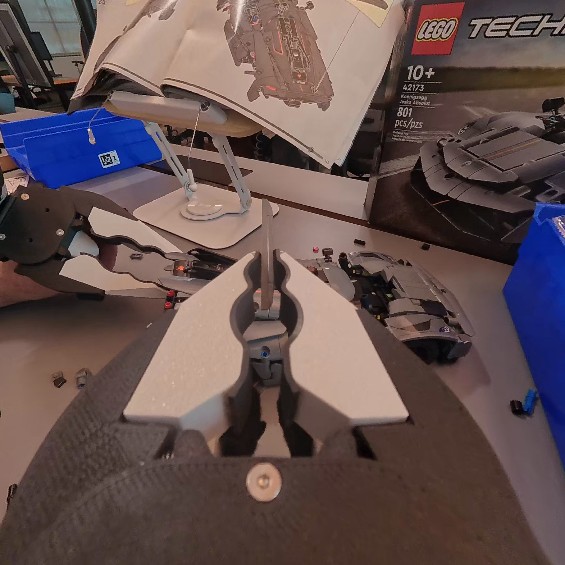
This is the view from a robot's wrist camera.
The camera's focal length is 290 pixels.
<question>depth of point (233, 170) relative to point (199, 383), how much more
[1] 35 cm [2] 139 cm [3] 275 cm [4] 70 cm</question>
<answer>[1] 35 cm</answer>
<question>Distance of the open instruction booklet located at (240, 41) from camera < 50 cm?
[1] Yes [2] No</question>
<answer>[1] Yes</answer>
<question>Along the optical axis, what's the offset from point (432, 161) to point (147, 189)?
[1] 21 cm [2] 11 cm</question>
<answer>[1] 21 cm</answer>
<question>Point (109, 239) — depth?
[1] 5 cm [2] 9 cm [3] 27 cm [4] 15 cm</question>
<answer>[3] 27 cm</answer>
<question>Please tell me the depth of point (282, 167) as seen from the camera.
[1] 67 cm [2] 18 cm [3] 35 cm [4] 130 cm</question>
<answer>[1] 67 cm</answer>
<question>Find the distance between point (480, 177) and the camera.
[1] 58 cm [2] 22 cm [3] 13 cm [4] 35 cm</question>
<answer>[4] 35 cm</answer>
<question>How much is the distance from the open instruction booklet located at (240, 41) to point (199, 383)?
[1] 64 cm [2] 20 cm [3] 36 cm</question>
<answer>[3] 36 cm</answer>
